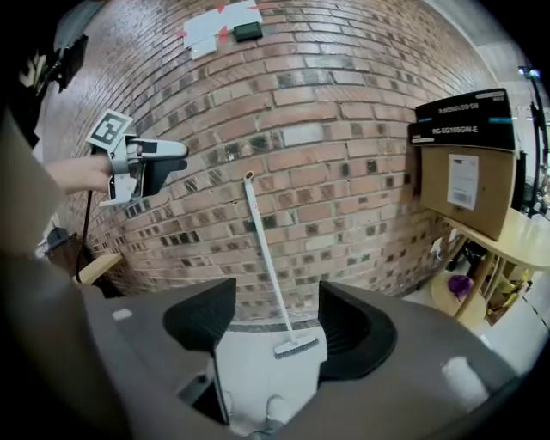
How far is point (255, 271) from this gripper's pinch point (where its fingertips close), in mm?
432

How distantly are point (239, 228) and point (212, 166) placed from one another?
217 millimetres

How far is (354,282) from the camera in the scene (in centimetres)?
52.1

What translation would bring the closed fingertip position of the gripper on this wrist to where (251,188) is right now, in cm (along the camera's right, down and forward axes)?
(-6.4, -13.6, 25.9)

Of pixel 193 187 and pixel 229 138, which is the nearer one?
pixel 229 138

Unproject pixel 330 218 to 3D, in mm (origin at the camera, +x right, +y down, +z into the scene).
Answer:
(180, 5, 414)

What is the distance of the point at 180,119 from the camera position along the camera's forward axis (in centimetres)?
30.1

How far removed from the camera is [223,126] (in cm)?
31.8

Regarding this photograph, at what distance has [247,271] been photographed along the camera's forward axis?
1.644 ft

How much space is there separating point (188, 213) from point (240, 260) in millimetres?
261

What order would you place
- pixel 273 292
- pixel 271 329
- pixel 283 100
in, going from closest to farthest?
pixel 283 100 < pixel 273 292 < pixel 271 329

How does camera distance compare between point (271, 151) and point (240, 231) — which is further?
point (240, 231)

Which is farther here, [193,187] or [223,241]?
[223,241]

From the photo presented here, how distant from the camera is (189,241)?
1.501 ft

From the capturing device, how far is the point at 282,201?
0.398m

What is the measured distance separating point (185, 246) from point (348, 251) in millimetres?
656

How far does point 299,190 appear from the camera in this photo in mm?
384

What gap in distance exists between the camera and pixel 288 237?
442 millimetres

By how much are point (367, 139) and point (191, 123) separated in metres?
0.548

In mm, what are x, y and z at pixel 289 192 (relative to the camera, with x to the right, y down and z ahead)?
(39, -74, 388)

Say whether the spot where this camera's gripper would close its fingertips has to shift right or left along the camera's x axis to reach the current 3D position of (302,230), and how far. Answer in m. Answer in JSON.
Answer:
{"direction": "right", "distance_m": 0.097}

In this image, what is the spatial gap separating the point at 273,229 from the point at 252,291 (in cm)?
34.1

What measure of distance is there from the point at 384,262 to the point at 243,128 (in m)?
0.768

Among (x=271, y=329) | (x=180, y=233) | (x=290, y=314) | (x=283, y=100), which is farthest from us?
(x=271, y=329)

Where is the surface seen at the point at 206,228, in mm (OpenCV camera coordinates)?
(-250, 39, 435)

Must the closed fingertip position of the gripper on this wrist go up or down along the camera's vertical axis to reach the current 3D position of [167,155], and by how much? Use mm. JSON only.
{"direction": "up", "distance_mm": 151}

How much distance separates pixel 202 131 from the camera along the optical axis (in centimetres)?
32.0
